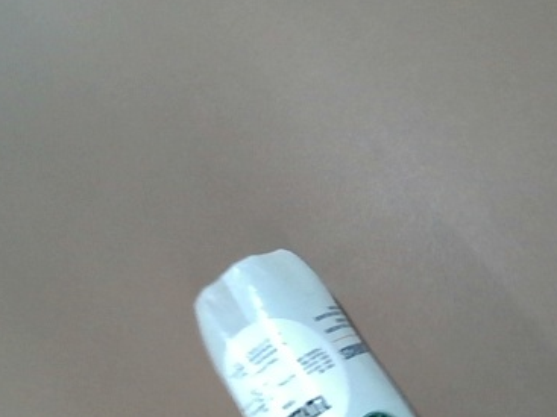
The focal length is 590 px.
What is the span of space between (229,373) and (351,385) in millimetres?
61

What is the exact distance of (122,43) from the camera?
0.450 m

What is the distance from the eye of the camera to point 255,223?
377 mm

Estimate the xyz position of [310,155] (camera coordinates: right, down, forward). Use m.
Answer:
(0.020, -0.033, 0.375)

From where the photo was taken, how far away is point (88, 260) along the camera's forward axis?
1.361 feet

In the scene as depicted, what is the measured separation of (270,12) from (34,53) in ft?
0.652

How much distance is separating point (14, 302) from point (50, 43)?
0.665 feet

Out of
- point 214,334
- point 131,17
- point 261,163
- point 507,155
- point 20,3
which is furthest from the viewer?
point 20,3

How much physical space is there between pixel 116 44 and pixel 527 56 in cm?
28.6

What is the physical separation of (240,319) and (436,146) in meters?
0.159

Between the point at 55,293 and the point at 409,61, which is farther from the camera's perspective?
the point at 55,293

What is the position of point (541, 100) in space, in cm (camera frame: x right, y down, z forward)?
(14.8, -6.0, 33.4)

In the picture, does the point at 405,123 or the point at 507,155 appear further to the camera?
the point at 405,123

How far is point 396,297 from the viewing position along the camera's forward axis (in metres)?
0.334

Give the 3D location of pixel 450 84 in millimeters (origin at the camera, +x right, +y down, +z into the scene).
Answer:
(102, -73, 355)

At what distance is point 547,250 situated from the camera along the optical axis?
313 millimetres

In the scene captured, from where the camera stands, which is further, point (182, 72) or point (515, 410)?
point (182, 72)

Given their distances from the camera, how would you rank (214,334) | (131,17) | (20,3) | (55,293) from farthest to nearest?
(20,3) > (131,17) > (55,293) > (214,334)

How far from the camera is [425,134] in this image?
35.3 cm

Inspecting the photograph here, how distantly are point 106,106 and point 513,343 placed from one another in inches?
12.58

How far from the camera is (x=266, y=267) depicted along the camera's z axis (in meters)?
0.288

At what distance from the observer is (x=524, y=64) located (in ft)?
1.125

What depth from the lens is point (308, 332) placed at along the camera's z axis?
10.30 inches
